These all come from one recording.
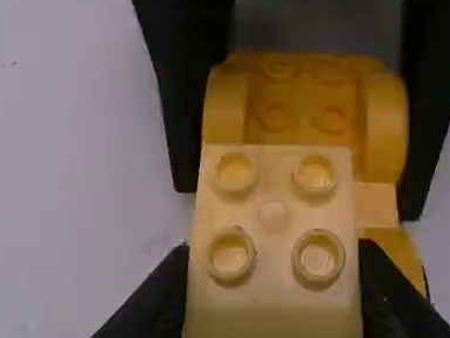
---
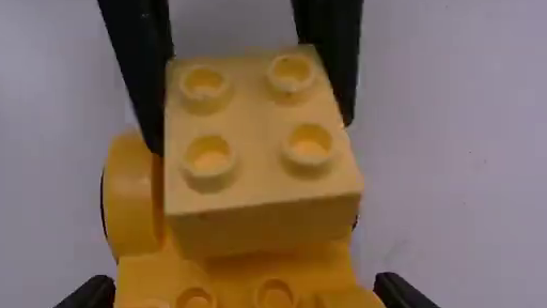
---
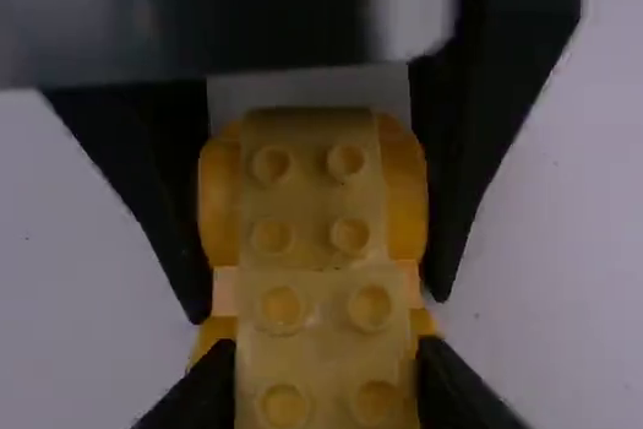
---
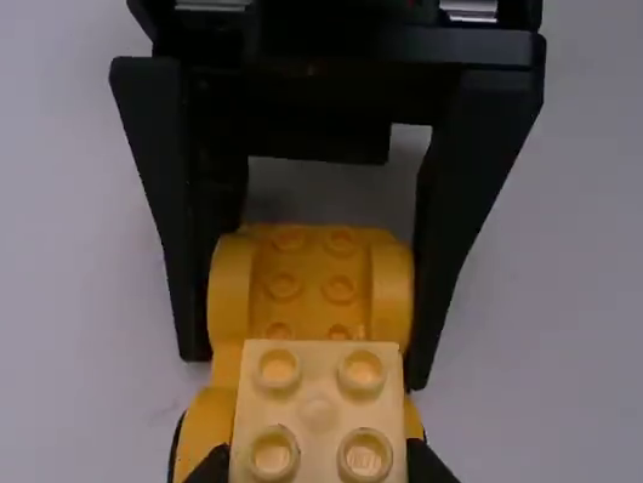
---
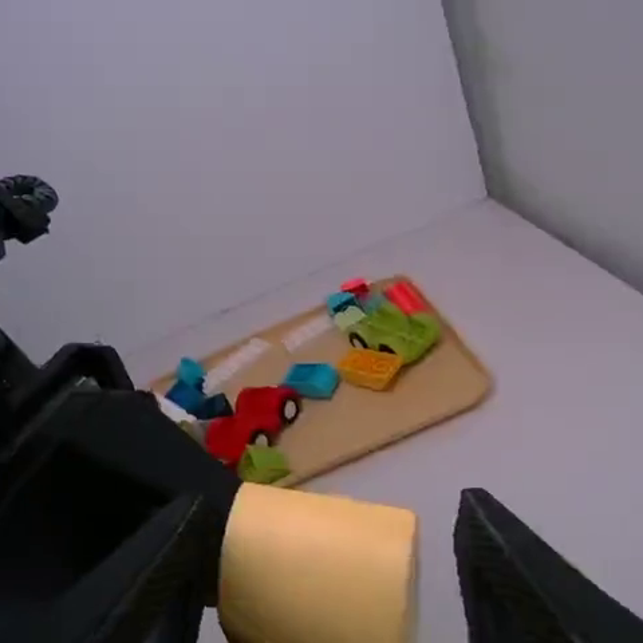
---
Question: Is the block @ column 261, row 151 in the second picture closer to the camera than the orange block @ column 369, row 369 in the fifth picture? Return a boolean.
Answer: true

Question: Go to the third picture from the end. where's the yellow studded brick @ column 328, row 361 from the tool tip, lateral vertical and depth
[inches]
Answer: left: 0.0 inches; up: 0.4 inches; back: 0.4 inches

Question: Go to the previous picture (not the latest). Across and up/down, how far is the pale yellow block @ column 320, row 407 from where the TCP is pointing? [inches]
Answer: left: 0.0 inches; up: 0.6 inches

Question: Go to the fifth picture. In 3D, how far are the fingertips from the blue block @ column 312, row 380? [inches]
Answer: around 17.1 inches

